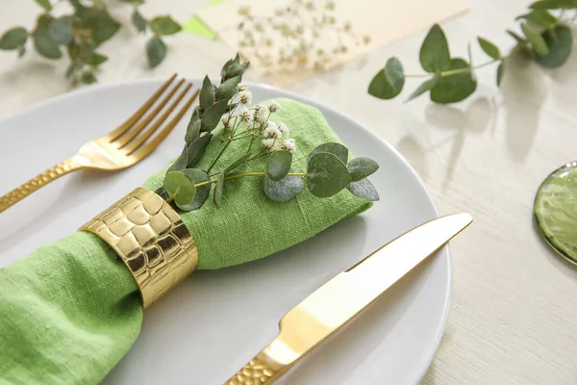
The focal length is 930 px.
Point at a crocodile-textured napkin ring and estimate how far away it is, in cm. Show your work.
Pixel: (148, 242)
Edge pixels: (116, 202), (179, 281)
Size in the image = √((179 − 116)² + (281 − 202)²) = 101 px
Real size ≈ 4.8 cm
Distance from the camera = focal length × real size ÷ size in the image = 930 × 4.8 ÷ 101 = 44.2 cm
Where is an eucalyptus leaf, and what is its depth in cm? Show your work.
Pixel: (435, 51)
Edge pixels: (435, 72), (436, 24)
Size in the image = √((436 − 435)² + (72 − 24)²) = 48 px
Real size ≈ 3.0 cm
Distance from the camera = focal length × real size ÷ size in the image = 930 × 3.0 ÷ 48 = 58.1 cm
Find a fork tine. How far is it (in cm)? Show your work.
Pixel: (147, 118)
Edge pixels: (117, 147), (184, 82)
Size in the image = √((184 − 117)² + (147 − 82)²) = 93 px
Real size ≈ 5.4 cm
Distance from the camera = focal length × real size ÷ size in the image = 930 × 5.4 ÷ 93 = 54.0 cm
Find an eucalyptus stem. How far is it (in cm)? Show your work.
Pixel: (244, 175)
Edge pixels: (167, 200), (307, 173)
Size in the image = √((307 − 167)² + (200 − 173)²) = 143 px
Real size ≈ 7.2 cm
Distance from the camera = focal length × real size ÷ size in the image = 930 × 7.2 ÷ 143 = 46.8 cm
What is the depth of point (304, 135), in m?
0.500
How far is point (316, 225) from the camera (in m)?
0.476
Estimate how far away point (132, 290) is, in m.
0.439
